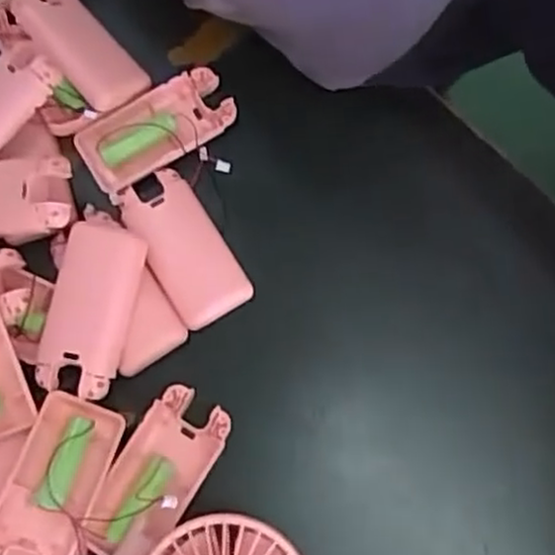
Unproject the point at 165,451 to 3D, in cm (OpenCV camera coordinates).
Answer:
(-6.2, 9.5, 41.1)

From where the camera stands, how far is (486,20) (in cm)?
33.9

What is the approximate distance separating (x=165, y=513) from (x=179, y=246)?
146mm

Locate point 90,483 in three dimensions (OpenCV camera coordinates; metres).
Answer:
(-0.099, 0.109, 0.397)

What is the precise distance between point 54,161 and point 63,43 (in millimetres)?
83

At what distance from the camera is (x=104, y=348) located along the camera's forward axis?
40.2cm

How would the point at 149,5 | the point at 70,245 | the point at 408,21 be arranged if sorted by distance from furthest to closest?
1. the point at 149,5
2. the point at 70,245
3. the point at 408,21

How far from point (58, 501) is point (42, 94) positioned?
0.22m

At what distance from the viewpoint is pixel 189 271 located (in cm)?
42.8

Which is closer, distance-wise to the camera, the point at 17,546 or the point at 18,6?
the point at 17,546

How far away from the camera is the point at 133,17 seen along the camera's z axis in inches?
18.66

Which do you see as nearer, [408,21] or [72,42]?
[408,21]

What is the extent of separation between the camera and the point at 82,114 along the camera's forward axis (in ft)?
1.44

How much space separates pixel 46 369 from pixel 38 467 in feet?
0.17

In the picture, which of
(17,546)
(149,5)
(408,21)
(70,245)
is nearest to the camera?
(408,21)

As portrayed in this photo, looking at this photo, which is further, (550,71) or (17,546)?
(17,546)

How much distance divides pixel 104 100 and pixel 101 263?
10.2cm

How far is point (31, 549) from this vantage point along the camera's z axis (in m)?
0.38

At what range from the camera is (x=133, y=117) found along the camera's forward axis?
0.45 m

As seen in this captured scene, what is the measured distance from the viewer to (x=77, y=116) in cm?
43.9

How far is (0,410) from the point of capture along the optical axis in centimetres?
40.1

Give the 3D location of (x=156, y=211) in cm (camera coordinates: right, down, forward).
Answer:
(-7.0, -3.9, 43.0)

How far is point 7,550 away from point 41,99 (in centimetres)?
24.2
